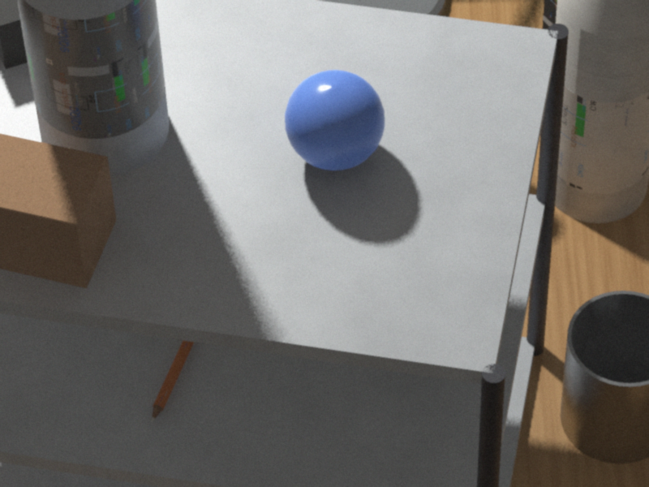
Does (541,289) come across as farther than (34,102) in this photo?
Yes

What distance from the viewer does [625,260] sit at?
214.4 centimetres

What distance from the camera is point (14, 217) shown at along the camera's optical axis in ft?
5.314

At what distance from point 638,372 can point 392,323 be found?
18.90 inches

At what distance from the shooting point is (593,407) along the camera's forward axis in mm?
1972

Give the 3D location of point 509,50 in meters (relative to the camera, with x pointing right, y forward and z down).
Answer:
(0.128, 1.778, -0.134)

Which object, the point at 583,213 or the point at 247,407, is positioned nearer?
the point at 247,407

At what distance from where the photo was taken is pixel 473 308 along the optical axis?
5.391 feet

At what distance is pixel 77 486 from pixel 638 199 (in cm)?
53.8

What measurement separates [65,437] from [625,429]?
1.479ft

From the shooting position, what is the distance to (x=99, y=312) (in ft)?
5.405

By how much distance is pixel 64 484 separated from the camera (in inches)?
78.88

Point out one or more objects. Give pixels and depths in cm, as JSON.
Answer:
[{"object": "pen", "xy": [171, 378], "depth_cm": 182.9}]

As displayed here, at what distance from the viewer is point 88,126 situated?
5.495 ft

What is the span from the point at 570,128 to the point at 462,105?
0.357 m

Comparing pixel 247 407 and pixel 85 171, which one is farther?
pixel 247 407

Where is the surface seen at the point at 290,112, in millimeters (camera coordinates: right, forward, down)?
(-22, 1683, -86)

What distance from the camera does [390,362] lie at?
5.328 feet
